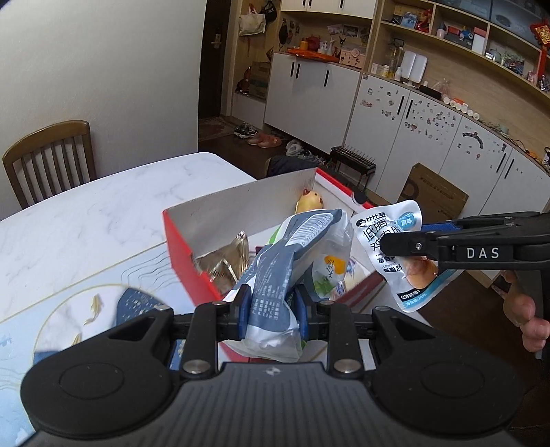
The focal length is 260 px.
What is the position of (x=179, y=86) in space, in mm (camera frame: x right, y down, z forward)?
(-468, -716, 1091)

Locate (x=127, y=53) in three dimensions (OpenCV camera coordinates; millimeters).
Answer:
(-641, -775, 799)

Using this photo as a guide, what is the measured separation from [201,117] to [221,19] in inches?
51.29

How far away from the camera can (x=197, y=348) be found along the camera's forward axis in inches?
2.67

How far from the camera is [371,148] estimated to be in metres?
1.843

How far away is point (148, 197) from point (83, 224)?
15.2cm

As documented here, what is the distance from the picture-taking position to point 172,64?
0.988 meters

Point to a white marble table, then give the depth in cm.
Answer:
(102,213), 43.6 cm

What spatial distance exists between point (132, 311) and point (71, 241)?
0.686ft

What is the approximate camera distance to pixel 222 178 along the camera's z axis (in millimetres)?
585

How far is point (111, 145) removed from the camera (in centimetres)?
101.5

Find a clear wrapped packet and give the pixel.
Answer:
[226, 261]

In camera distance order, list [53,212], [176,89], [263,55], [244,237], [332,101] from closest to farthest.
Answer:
1. [244,237]
2. [53,212]
3. [176,89]
4. [332,101]
5. [263,55]

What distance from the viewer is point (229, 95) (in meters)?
2.850

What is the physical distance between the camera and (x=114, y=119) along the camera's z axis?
0.954m

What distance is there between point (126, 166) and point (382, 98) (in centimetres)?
175.4

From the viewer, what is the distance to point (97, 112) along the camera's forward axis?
87.3 centimetres

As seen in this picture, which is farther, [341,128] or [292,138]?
[292,138]

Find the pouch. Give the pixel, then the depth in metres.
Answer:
[395,254], 0.182 metres

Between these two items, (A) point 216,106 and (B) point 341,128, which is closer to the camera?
(B) point 341,128

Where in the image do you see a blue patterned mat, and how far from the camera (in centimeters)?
[69, 309], 27.5 centimeters
